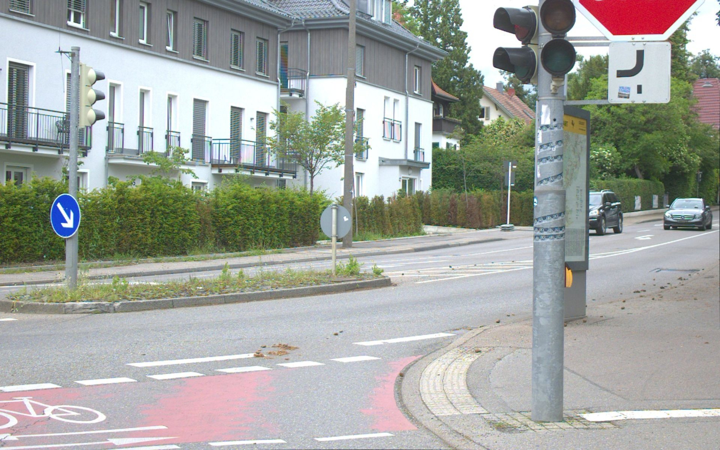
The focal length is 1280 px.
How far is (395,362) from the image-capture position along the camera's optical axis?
12.5 meters

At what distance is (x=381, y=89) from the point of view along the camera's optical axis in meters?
61.7

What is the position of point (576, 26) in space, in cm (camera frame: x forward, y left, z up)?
(876, -149, 131)

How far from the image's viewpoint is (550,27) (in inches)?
350

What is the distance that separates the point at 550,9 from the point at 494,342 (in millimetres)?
5517

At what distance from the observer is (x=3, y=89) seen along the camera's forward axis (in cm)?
3725

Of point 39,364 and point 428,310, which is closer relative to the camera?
point 39,364

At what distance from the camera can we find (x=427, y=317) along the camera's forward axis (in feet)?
55.5

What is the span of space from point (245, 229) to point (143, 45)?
1066cm

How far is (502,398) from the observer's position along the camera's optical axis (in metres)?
10.1

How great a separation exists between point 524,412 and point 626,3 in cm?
296

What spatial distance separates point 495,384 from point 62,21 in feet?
104

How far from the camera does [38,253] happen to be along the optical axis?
99.8 ft

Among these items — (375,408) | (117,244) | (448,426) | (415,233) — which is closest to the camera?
(448,426)

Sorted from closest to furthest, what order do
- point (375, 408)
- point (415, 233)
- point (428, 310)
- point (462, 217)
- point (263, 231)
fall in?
point (375, 408) < point (428, 310) < point (263, 231) < point (415, 233) < point (462, 217)

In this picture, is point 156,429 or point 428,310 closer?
point 156,429

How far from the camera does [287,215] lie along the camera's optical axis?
1516 inches

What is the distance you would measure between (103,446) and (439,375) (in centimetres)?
426

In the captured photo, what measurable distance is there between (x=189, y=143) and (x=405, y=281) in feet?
80.0

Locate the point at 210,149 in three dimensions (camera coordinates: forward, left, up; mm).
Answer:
(48385, 5545, 2659)

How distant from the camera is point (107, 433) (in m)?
8.56

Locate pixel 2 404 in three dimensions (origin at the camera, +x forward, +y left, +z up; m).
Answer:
(9.56, 2.64, -1.36)

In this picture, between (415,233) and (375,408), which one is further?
(415,233)
